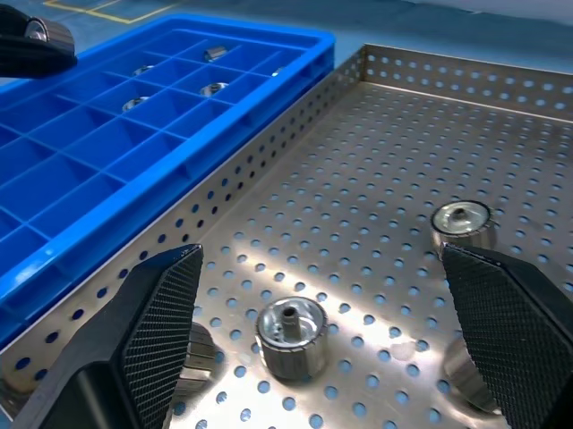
Checking: how far is the spot at (76, 289) from my camera right now (mm)? Tell me briefly.
The depth is 195 mm.
Ranking the spot at (21, 300) and the spot at (277, 189) by distance from the camera, which comes out farther? Tell me briefly.
My answer is the spot at (277, 189).
What's the camera depth reading for the spot at (388, 391) (mm)? Tell me briefly.
Somewhere near 186 mm.
When you look at this picture and think about how far things are from the camera, which would you say is nearer, the spot at (509, 389) or the spot at (30, 265)? Tell me briefly.
The nearer one is the spot at (509, 389).
Tell me how far into the scene the spot at (505, 143) sits, measured from the camera. Give it in mm. Tell me briefly.
Approximately 326 mm.
